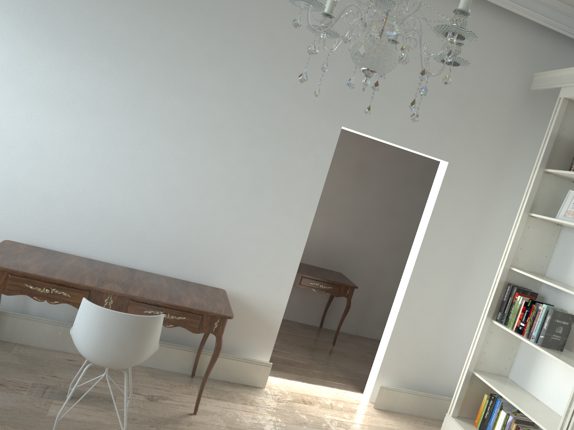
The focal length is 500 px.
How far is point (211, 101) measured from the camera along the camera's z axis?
335 centimetres

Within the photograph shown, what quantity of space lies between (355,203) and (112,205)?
112 inches

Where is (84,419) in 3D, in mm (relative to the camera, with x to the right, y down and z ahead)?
(-1090, 1099, 2674)

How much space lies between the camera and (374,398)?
400 cm

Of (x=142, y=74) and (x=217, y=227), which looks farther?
(x=217, y=227)

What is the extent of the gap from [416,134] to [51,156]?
2539 mm

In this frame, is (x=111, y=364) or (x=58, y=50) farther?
(x=58, y=50)

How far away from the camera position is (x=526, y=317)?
337 cm

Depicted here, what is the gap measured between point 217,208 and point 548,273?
2.47m

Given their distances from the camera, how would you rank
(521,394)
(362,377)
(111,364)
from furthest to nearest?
(362,377) > (521,394) > (111,364)

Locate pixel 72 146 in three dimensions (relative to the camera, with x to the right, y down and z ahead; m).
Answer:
(-1.39, -0.44, 3.21)

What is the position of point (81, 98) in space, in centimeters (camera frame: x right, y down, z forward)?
(-131, -74, 317)

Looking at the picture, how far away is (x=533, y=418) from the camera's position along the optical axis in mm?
3052

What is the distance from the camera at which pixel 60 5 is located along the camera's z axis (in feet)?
10.0

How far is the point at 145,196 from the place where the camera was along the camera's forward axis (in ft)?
11.0

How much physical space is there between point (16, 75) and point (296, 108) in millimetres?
1793

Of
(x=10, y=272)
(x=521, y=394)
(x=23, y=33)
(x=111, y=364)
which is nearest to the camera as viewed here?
(x=111, y=364)

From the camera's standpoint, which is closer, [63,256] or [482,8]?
[63,256]

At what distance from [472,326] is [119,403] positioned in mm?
2780

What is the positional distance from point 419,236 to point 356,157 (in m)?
1.66

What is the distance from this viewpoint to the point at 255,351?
3.71 meters

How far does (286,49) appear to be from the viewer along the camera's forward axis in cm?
340
